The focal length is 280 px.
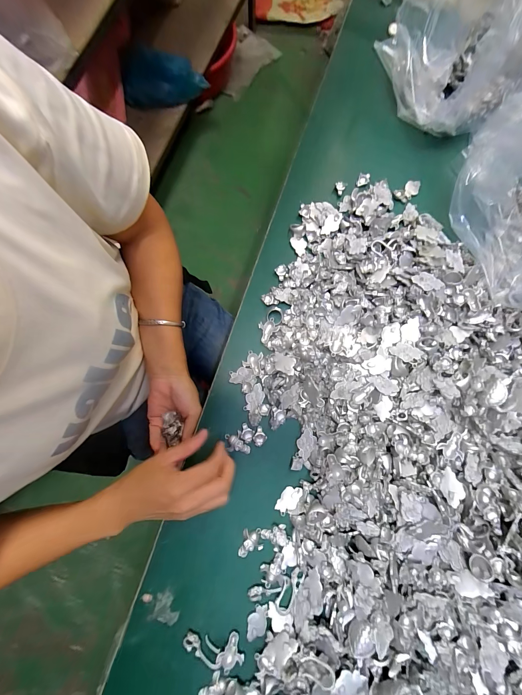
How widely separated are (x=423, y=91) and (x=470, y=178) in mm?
199

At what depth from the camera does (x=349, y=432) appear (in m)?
0.34

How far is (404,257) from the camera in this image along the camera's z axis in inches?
14.93

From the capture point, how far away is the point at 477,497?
0.30 m

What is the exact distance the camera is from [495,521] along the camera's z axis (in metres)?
0.29

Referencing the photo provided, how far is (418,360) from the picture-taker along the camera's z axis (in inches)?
13.12

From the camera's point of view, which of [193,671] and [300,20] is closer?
[193,671]

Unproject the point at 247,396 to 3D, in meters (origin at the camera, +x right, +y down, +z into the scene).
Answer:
(-0.018, 0.064, 0.363)

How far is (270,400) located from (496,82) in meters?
0.60

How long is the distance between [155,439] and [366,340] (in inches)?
11.98

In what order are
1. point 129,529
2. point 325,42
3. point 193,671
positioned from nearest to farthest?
point 193,671 → point 129,529 → point 325,42

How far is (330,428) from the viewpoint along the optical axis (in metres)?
0.34

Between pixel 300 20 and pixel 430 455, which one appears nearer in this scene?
pixel 430 455

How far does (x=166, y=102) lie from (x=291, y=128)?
1.888 feet

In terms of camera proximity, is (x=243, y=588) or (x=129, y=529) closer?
(x=243, y=588)

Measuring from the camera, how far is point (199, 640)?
314 mm

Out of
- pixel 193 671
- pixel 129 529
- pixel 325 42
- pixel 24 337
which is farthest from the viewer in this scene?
pixel 325 42

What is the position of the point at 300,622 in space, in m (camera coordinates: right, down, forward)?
(0.044, 0.309, 0.311)

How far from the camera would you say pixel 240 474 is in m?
0.35

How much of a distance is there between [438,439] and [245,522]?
0.824ft

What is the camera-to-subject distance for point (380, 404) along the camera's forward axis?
337 mm

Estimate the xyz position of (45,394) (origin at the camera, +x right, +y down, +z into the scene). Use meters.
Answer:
(-0.168, 0.037, 0.216)

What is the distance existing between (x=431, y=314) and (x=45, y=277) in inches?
15.46
